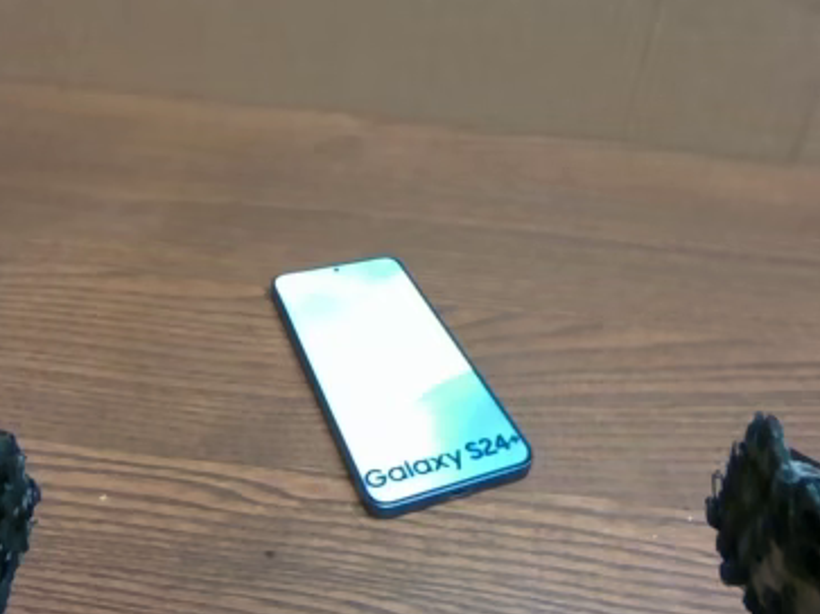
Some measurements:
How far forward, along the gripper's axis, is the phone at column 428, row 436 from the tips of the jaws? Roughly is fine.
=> Approximately 0.17 m.
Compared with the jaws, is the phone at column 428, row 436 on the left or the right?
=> From what I can see, right.
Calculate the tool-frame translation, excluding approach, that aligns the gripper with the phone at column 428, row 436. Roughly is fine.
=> Shift 0.02 m to the right and 0.15 m down.
